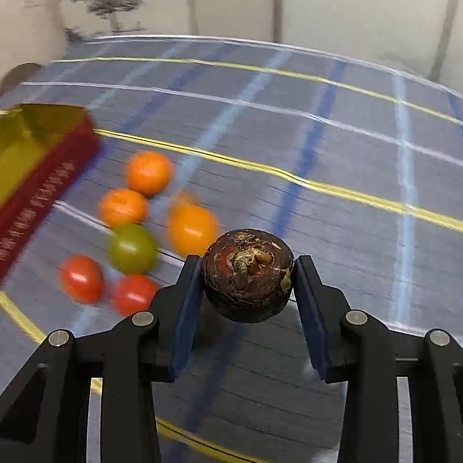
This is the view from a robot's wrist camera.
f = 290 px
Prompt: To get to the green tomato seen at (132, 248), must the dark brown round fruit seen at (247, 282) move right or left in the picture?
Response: left

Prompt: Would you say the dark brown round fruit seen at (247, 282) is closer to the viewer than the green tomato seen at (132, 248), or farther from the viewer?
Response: closer

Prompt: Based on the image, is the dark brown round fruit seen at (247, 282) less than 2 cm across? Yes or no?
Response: no

